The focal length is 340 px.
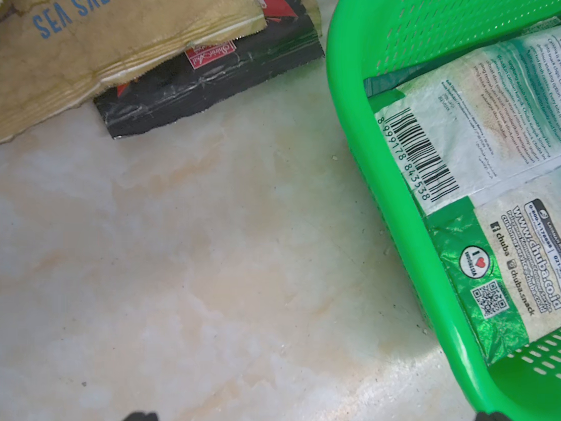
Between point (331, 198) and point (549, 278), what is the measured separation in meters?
0.15

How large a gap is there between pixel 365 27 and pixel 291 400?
0.723 feet

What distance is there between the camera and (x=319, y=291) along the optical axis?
241 mm

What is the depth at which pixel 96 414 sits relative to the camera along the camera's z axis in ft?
0.70

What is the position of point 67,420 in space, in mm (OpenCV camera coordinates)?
(-129, 121, 211)

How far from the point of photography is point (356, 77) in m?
0.16

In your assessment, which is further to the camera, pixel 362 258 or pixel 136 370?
pixel 362 258

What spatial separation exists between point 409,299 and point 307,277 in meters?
0.08

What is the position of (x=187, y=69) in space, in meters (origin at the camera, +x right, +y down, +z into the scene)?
(-0.059, -0.086, 0.233)

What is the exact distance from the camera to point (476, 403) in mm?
148

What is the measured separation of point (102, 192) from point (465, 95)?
0.25 meters

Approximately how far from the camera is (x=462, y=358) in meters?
0.15

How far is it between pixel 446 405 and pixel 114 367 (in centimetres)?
23.6

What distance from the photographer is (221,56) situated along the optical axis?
23.6cm

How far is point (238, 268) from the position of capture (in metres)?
0.24

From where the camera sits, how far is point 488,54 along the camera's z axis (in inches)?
9.37

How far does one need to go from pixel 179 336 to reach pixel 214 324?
0.92 inches

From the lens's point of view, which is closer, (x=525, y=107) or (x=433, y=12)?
(x=433, y=12)

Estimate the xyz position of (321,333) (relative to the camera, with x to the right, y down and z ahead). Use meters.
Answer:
(0.031, 0.083, 0.238)

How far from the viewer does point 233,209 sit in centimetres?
24.1
